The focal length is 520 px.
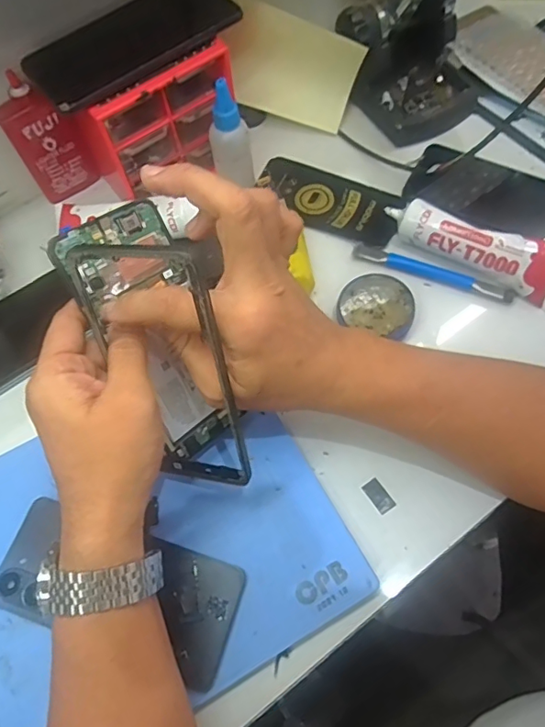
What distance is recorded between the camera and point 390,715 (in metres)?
0.47

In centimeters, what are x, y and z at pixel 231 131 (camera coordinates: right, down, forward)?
(-3.5, -20.1, 44.6)

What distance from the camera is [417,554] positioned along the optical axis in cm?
35.8

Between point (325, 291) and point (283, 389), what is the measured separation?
0.583 feet

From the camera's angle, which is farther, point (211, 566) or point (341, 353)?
point (211, 566)

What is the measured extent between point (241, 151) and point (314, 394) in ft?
0.86

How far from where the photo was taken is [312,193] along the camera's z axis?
49.9 cm

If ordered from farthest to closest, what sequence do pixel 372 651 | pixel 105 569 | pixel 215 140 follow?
pixel 372 651 > pixel 215 140 > pixel 105 569

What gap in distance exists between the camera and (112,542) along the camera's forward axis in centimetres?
27.3

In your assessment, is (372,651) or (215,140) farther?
(372,651)

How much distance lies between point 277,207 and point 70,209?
0.27 meters

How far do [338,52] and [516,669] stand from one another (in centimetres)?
59.1

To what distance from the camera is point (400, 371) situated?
31.7 cm

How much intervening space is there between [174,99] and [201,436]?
0.31 m

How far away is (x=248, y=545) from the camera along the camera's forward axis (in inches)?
13.96

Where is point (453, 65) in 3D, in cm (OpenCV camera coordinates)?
(18.9, -31.1, 53.8)

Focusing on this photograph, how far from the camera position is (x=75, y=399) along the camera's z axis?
0.887ft

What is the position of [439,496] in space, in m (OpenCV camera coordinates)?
(0.121, 0.096, 0.374)

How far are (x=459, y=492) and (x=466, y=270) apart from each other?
0.19 metres

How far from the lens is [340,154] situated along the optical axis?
518 millimetres

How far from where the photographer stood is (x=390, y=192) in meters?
0.49

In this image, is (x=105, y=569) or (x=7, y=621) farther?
(x=7, y=621)

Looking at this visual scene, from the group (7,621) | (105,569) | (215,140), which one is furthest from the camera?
(215,140)
